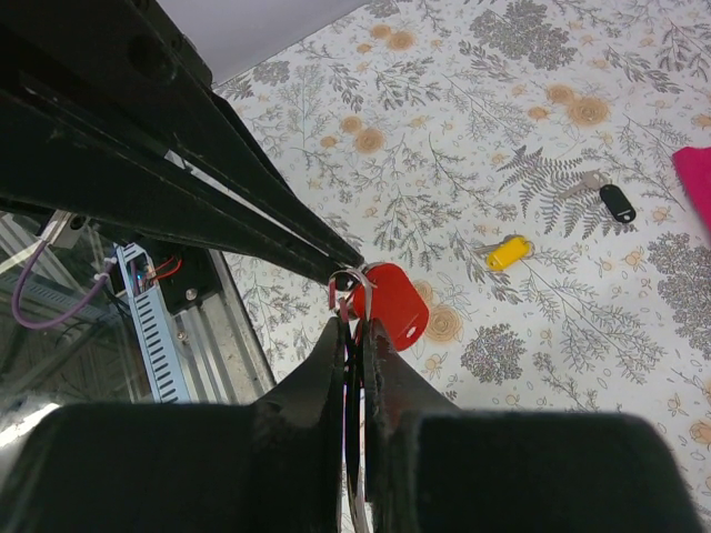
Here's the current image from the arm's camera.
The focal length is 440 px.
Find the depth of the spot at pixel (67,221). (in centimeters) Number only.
13.8
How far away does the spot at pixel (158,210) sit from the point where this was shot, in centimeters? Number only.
10.0
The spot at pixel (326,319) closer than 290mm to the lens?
No.
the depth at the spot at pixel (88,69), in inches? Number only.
3.2
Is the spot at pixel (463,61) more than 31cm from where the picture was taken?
Yes.
